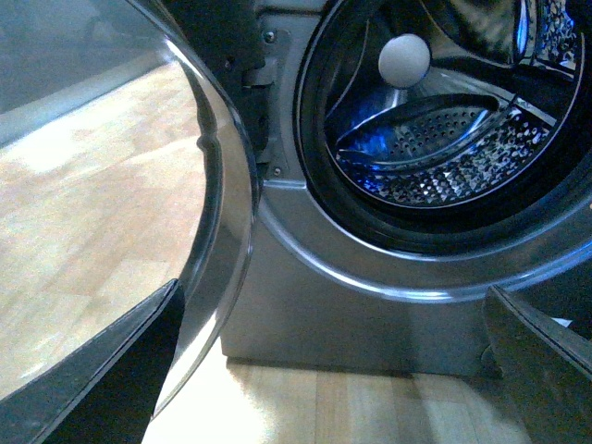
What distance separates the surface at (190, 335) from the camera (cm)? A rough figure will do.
29 centimetres
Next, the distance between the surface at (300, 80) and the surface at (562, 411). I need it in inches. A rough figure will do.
15 inches
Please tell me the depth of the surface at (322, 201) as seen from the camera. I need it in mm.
478 millimetres
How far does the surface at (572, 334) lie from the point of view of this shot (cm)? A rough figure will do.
8 centimetres
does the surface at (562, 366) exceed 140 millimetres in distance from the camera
no
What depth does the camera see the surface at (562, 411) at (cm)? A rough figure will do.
7 centimetres
